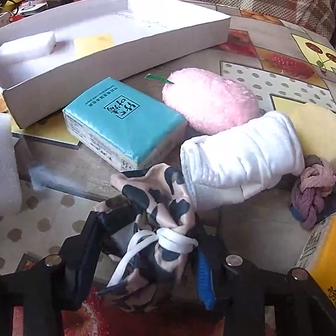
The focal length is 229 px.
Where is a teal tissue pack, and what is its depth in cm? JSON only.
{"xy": [124, 123], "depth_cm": 14.1}
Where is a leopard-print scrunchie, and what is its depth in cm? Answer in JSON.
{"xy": [154, 226], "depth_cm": 9.8}
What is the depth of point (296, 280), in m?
0.061
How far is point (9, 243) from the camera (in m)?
0.117
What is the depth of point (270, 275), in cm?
6.9
